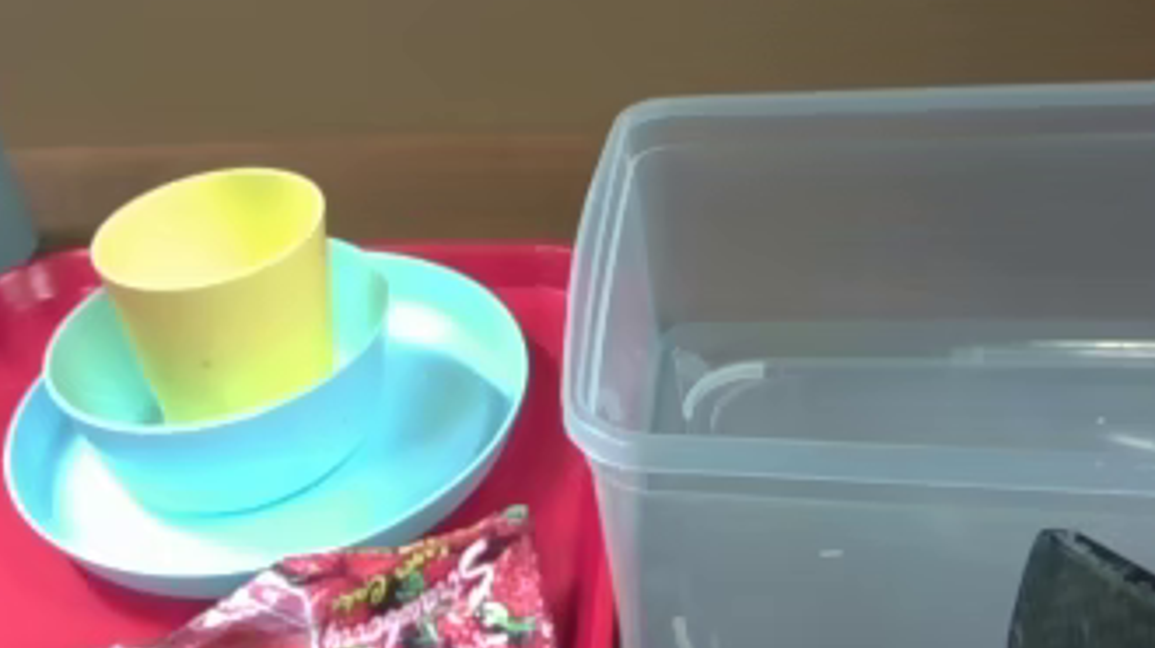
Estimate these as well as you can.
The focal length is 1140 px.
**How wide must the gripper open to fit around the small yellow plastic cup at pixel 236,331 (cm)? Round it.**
6

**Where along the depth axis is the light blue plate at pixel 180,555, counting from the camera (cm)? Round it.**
35

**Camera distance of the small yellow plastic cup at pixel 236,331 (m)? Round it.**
0.34

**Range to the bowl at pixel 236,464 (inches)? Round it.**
14

